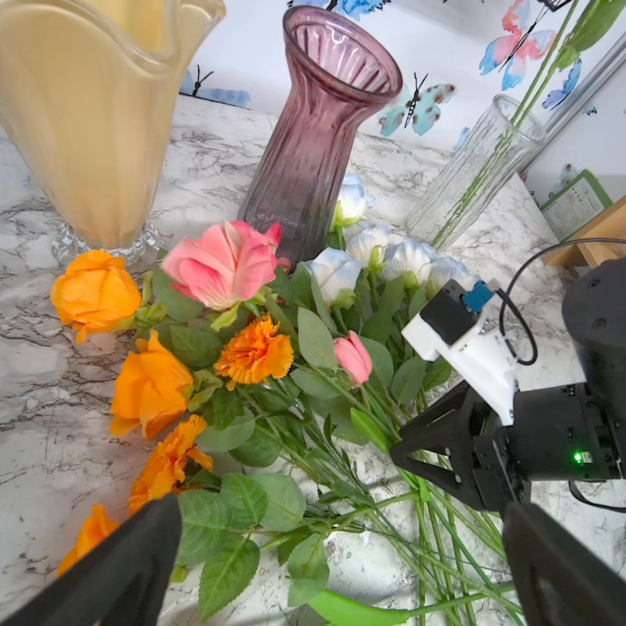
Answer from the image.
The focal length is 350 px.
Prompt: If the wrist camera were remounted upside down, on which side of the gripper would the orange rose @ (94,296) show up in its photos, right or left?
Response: right

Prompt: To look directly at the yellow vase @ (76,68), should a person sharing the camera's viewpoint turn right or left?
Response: left

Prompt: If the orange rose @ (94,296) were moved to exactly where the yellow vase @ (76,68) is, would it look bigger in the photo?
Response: yes

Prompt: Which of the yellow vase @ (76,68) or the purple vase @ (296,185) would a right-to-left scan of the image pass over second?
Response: the yellow vase

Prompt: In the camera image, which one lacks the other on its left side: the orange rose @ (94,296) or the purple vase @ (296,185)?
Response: the orange rose

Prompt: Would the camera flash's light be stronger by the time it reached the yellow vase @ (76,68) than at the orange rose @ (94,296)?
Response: yes

